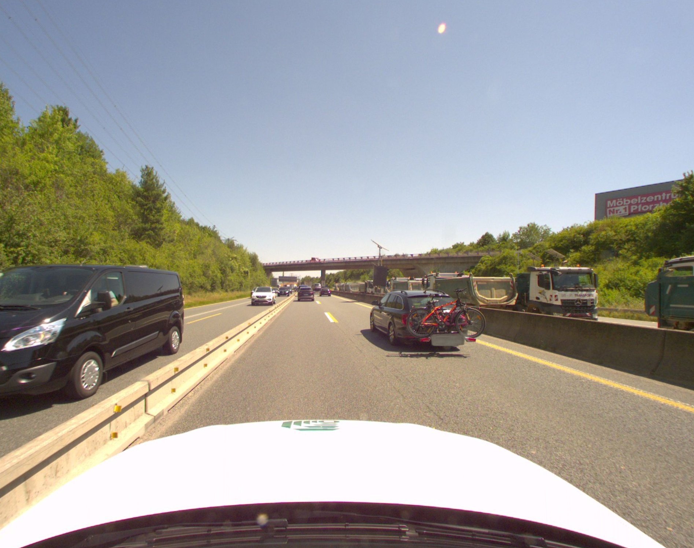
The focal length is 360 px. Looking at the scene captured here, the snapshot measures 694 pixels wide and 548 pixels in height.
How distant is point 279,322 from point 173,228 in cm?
4028

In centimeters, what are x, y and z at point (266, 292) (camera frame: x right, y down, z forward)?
(-731, 166, 3061)

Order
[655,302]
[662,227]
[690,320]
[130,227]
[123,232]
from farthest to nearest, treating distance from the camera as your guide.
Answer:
[662,227]
[130,227]
[123,232]
[655,302]
[690,320]

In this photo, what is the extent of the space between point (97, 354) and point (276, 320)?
11.3 metres

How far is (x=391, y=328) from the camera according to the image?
9599mm

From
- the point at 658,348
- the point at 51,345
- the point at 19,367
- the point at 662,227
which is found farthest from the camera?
the point at 662,227

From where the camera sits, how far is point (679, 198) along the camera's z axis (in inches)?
1639

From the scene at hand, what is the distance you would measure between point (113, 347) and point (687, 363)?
29.8 ft

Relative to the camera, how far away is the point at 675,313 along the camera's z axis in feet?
34.5

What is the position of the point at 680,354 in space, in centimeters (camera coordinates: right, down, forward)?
(527, 129, 638)

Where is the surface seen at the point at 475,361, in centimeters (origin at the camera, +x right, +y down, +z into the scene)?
(253, 176, 754)

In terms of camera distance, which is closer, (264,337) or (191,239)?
(264,337)

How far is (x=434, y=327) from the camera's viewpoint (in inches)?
315

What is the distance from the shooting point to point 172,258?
1428 inches

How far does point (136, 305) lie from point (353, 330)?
313 inches

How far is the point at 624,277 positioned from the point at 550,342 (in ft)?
110

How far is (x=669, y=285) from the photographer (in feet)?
35.2

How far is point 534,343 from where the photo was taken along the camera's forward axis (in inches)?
381

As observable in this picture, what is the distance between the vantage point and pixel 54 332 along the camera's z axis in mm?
4768

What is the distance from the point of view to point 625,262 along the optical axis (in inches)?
1645

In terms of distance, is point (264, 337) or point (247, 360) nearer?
point (247, 360)

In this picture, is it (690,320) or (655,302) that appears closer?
(690,320)

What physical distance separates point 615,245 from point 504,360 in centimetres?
4696
